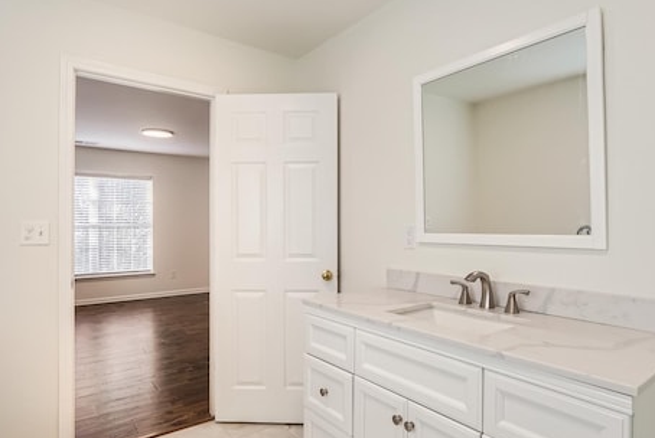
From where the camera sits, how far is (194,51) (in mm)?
2503

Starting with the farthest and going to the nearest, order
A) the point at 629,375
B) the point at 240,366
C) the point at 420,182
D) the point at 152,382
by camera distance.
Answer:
the point at 152,382, the point at 240,366, the point at 420,182, the point at 629,375

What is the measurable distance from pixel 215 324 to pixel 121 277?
15.4 feet

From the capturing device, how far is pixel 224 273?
2.45 metres

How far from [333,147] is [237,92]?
0.78m

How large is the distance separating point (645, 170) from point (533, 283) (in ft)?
1.77

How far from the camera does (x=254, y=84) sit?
2752 mm

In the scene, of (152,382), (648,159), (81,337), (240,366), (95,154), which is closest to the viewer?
(648,159)

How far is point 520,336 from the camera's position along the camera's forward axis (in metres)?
1.17

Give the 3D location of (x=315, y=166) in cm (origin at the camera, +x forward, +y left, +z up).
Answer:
(247, 7, 32)

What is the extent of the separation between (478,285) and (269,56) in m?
2.11

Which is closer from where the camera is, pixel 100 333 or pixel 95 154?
pixel 100 333

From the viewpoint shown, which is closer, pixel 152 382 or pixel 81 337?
pixel 152 382

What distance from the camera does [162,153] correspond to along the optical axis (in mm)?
6714

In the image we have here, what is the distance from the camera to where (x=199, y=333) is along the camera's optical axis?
14.8ft

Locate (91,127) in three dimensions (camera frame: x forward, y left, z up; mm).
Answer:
(4839, 2830, 1093)

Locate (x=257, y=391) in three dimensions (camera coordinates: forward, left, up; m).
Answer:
(2.43, 0.43, -1.08)

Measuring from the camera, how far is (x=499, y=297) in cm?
162

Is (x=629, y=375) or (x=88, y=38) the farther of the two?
(x=88, y=38)

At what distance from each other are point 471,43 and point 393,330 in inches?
51.9

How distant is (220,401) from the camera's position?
2433 millimetres

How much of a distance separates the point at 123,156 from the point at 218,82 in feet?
15.1

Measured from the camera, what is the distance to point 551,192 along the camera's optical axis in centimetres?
152
